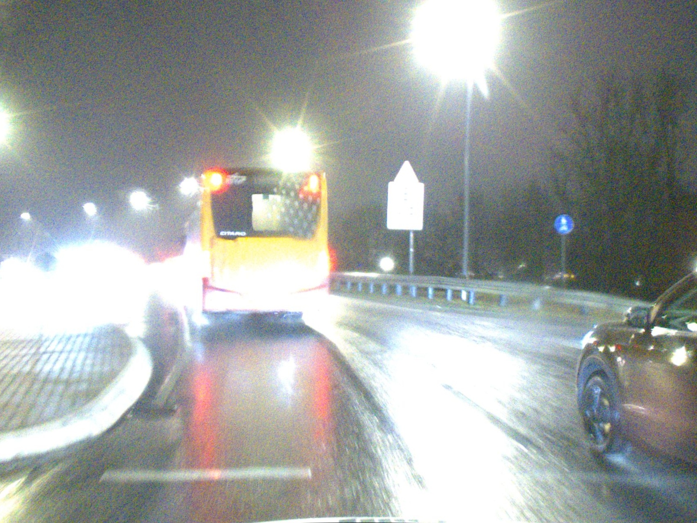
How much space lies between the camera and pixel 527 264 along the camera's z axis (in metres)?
69.8

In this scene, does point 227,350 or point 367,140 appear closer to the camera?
point 227,350

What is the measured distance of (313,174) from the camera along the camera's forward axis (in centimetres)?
1347

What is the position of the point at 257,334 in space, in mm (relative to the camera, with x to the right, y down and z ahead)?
(-1719, 1321, 13321)

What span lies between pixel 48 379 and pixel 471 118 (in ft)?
56.3

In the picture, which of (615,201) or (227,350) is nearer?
(227,350)

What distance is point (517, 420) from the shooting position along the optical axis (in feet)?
21.7

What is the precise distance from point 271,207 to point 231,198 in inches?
30.3

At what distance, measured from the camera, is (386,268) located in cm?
2582

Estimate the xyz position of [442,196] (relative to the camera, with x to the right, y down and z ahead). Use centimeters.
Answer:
(343, -224, 2553)

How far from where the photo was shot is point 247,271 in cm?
1323

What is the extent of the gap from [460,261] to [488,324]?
34.9 feet

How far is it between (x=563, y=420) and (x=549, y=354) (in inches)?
171

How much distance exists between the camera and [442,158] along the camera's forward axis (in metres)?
25.4

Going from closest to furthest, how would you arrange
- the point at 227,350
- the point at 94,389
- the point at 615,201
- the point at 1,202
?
the point at 1,202, the point at 94,389, the point at 227,350, the point at 615,201

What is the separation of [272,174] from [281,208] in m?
0.62

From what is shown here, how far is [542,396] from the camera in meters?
7.56

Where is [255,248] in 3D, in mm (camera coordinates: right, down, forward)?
(-1749, -231, 13233)

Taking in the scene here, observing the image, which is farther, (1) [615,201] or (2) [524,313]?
(1) [615,201]

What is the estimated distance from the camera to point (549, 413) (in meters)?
6.81

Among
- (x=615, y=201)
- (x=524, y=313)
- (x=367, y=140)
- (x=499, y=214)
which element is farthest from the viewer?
(x=499, y=214)

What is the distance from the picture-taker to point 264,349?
1336cm

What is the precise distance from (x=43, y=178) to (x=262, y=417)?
7.85m
